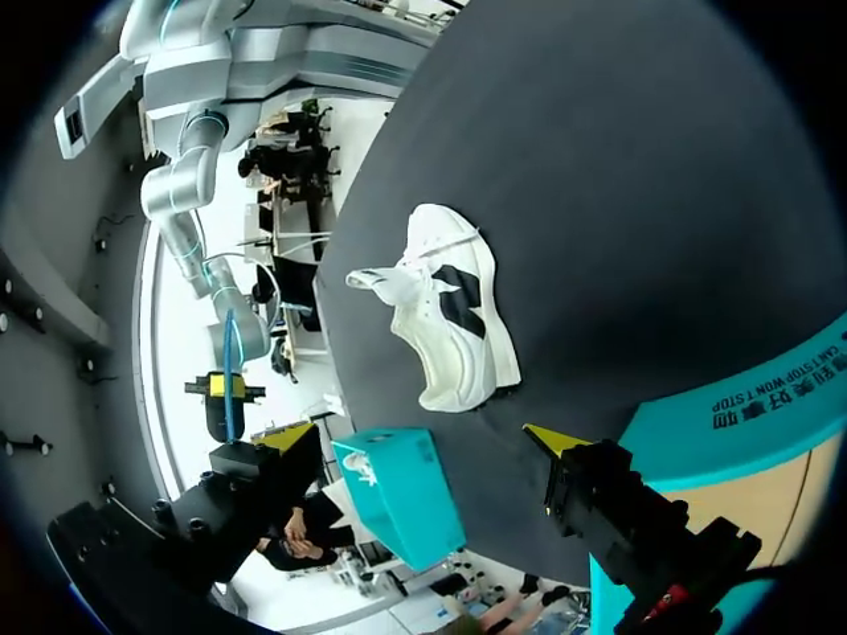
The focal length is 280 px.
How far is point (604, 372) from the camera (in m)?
0.240
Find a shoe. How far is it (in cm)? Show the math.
Location: (440, 287)
Endpoints: (406, 246), (494, 391)
Span in pixels = √((494 − 406)² + (391 − 246)²) = 170 px
True span ≈ 21.4 cm
Depth = focal length × true span / span in pixels = 280 × 21.4 / 170 = 35.2 cm
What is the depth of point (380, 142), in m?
0.533
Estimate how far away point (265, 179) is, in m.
3.402
